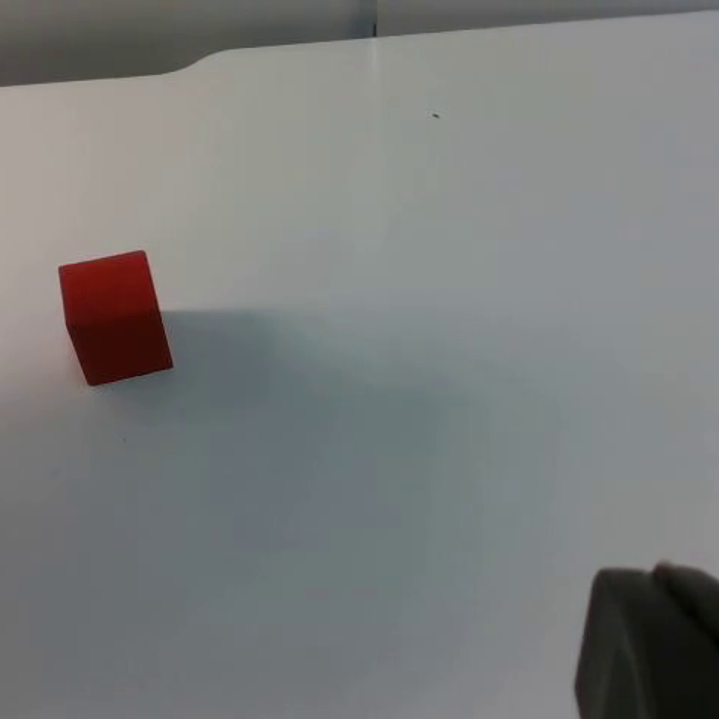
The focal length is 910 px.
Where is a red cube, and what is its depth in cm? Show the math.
Position in the image: (111, 306)
Edges: (100, 260), (127, 377)
Size in the image = sqrt((127 - 100)^2 + (377 - 260)^2) = 120 px
True size ≈ 6.6 cm
Distance from the camera = focal length * true size / size in the image = 910 * 6.6 / 120 = 50.0 cm
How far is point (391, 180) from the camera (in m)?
0.63
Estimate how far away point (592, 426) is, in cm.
47.2
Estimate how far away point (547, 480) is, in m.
0.45
